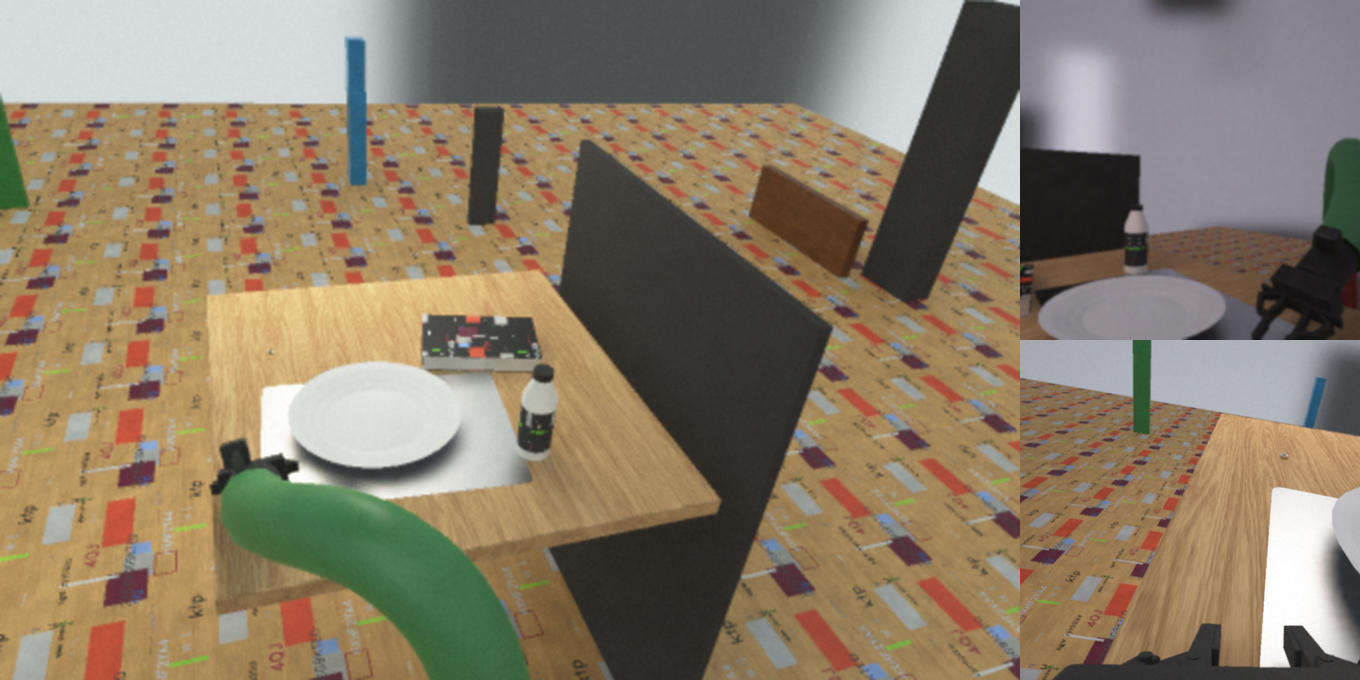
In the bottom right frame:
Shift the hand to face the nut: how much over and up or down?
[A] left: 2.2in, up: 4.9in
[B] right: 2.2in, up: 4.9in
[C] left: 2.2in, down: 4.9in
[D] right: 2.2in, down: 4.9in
[B] right: 2.2in, up: 4.9in

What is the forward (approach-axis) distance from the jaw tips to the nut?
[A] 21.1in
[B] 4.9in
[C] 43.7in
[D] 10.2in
[D] 10.2in

